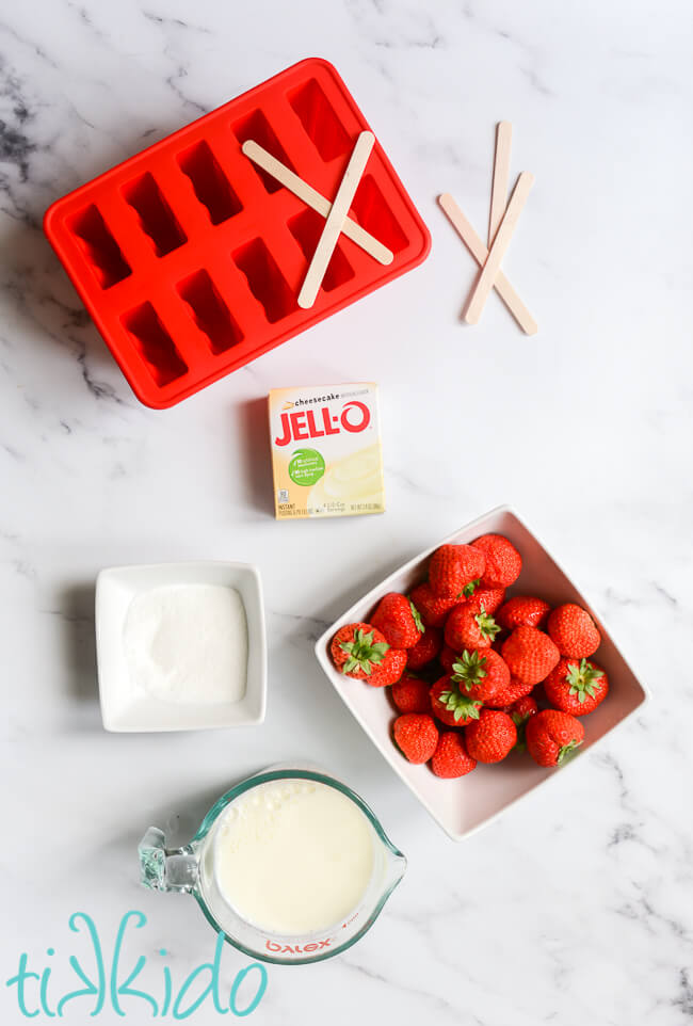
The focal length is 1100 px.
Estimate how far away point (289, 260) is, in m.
0.661
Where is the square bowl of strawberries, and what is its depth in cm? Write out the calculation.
Pixel: (479, 670)
Edges: (389, 577), (568, 763)
Size in pixels = √((568 - 389)² + (763 - 577)²) = 258 px
Actual size ≈ 16.4 cm
Distance = focal length · actual size / size in pixels = 1100 · 16.4 / 258 = 69.9 cm
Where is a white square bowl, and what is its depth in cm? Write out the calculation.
Pixel: (517, 769)
Edges: (434, 817), (536, 539)
Size in pixels = √((536 - 434)² + (817 - 539)²) = 296 px
Actual size ≈ 19.0 cm
Distance = focal length · actual size / size in pixels = 1100 · 19.0 / 296 = 70.6 cm
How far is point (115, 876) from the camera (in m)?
0.752
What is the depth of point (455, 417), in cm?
74.2
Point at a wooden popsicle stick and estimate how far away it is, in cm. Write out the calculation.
Pixel: (336, 220)
Edges: (302, 307), (368, 132)
Size in pixels = √((368 - 302)² + (307 - 132)²) = 187 px
Actual size ≈ 11.2 cm
Distance = focal length · actual size / size in pixels = 1100 · 11.2 / 187 = 65.9 cm
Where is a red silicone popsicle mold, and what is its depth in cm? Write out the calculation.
Pixel: (229, 235)
Edges: (95, 321), (376, 142)
Size in pixels = √((376 - 95)² + (321 - 142)²) = 333 px
Actual size ≈ 20.1 cm
Distance = focal length · actual size / size in pixels = 1100 · 20.1 / 333 = 66.4 cm
